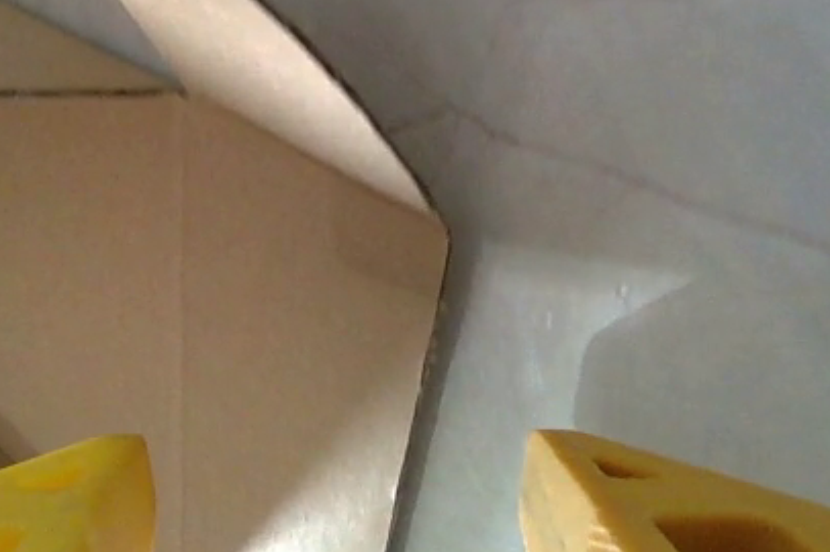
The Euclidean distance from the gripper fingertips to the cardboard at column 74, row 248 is 3.6 inches.
